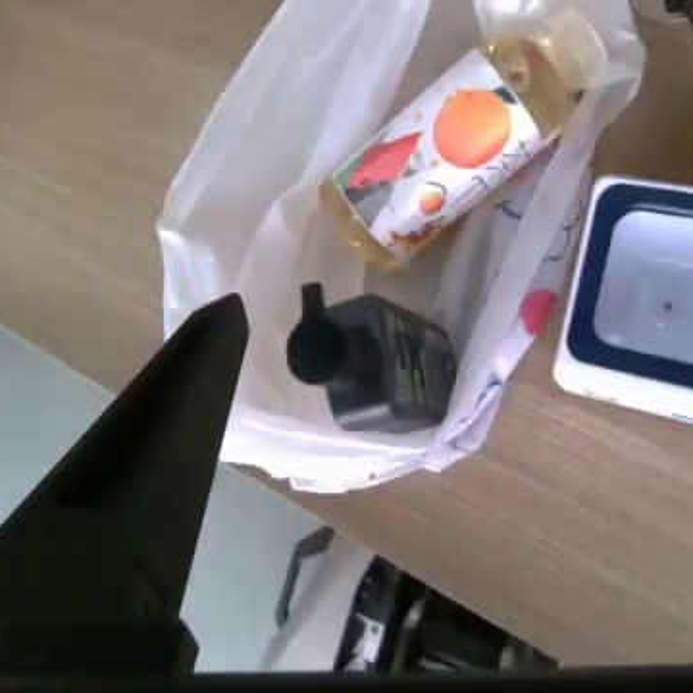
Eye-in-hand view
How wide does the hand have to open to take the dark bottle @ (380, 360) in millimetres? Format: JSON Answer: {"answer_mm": 64}
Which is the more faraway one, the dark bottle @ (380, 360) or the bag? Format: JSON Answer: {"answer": "bag"}
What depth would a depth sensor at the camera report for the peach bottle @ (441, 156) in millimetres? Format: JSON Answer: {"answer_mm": 341}
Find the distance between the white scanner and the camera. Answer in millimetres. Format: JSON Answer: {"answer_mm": 293}
